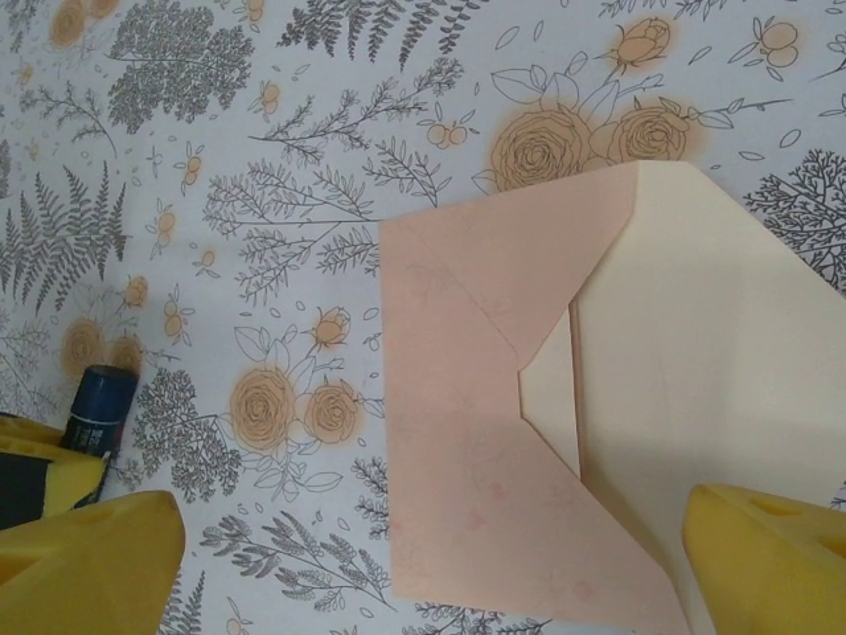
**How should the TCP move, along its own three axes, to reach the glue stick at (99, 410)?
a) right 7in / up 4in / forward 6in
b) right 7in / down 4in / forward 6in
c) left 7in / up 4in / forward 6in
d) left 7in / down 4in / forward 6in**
d) left 7in / down 4in / forward 6in

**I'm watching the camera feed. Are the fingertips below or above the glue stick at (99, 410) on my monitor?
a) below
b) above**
a) below

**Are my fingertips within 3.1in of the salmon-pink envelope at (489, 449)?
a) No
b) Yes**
a) No

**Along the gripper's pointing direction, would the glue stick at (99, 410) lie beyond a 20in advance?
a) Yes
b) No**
b) No

